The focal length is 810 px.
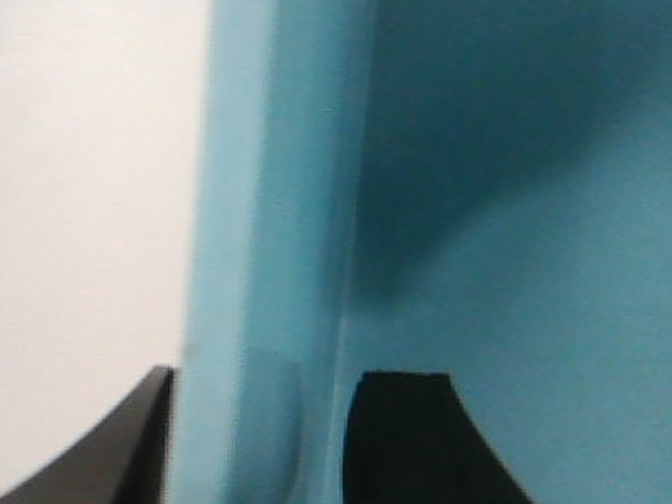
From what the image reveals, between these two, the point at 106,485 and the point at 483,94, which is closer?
the point at 106,485

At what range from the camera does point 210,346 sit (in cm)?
9.6

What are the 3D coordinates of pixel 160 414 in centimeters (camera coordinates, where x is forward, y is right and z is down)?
(10.0, -2.2, 2.0)

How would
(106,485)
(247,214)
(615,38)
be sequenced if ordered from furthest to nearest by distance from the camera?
1. (615,38)
2. (247,214)
3. (106,485)

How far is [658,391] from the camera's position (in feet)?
0.555

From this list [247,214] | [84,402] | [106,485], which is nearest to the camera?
[106,485]

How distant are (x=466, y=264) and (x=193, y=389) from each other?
9.3 centimetres

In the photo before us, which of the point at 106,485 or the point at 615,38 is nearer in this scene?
the point at 106,485

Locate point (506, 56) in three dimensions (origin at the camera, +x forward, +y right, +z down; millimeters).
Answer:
(165, 34, -39)

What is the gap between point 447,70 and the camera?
0.171m

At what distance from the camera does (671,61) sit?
0.162 metres

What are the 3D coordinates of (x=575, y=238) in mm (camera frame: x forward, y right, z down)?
(165, 47, -3)

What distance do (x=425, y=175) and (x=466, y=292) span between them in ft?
0.086

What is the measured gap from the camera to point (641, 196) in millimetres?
164

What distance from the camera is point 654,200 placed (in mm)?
164

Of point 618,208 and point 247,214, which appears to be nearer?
point 247,214

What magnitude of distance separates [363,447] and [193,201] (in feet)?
0.434

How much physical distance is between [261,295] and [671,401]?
0.335 ft

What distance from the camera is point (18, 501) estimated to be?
0.077m

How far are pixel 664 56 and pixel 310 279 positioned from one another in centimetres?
8.2

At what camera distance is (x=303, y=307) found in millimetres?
138

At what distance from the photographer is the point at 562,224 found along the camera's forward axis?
0.540 feet
